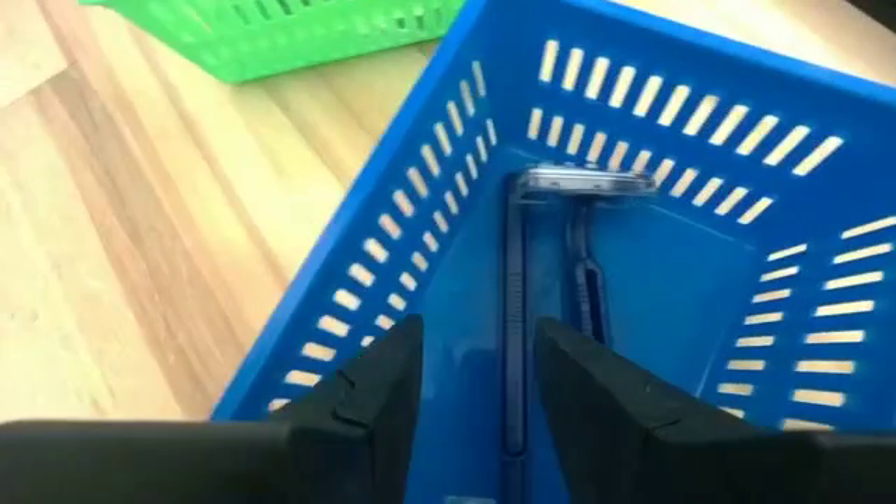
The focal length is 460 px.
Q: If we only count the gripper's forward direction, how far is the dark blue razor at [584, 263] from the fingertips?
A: 3.2 centimeters.
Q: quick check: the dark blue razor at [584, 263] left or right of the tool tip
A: Right.
